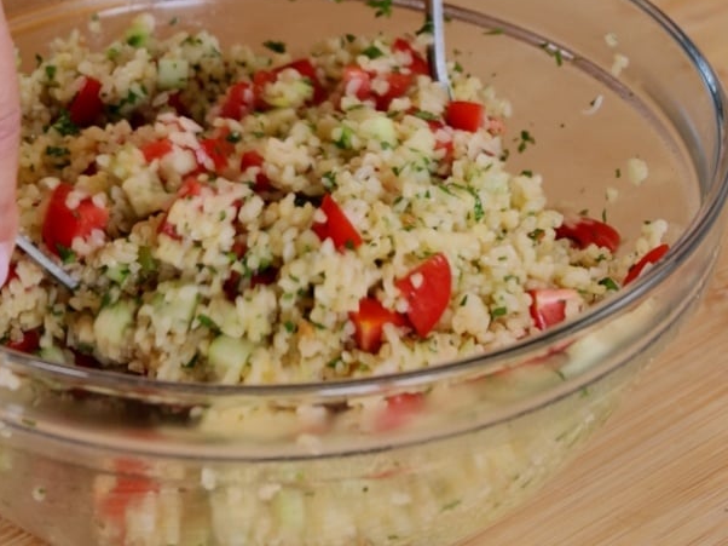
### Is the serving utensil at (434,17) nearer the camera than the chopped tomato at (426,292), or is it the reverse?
The chopped tomato is closer.

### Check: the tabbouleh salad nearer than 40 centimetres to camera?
no

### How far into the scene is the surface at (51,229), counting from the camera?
Roughly 63 centimetres.

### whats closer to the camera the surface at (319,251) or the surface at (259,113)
Should be the surface at (319,251).

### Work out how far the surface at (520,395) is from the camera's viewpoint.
Roughly 56 centimetres from the viewpoint.

